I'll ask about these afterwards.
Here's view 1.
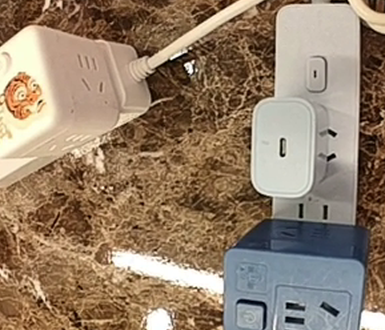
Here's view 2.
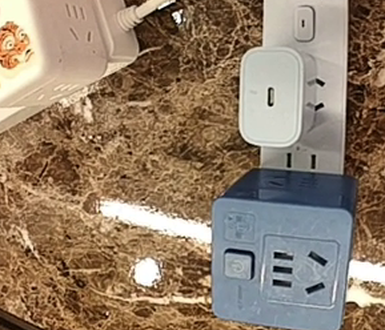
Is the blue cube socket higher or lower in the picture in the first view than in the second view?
lower
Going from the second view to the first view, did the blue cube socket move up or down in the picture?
down
